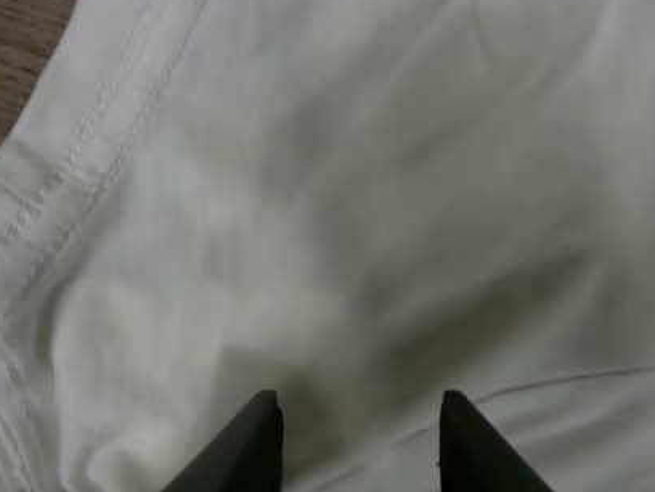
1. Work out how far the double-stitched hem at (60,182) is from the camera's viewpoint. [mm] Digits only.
108
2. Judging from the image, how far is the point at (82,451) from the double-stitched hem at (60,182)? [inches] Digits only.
2.6
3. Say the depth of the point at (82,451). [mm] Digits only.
128
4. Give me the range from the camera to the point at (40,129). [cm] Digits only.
10.4
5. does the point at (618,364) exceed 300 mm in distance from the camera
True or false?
false
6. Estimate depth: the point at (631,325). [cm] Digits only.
13.9
